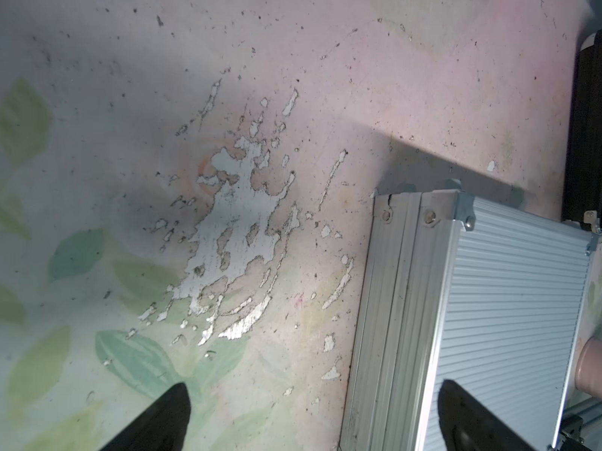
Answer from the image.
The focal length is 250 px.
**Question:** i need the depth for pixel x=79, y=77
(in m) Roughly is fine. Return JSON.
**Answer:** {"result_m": 0.11}

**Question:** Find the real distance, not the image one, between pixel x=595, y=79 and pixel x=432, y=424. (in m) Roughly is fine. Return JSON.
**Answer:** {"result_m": 0.38}

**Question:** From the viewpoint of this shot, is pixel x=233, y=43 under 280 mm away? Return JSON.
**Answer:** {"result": true}

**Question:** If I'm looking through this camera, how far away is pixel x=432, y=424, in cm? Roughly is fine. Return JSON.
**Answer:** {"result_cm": 14}

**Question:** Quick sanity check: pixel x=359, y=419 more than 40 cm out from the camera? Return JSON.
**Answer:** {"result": false}

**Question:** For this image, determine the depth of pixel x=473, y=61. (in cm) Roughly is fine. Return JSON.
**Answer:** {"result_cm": 21}

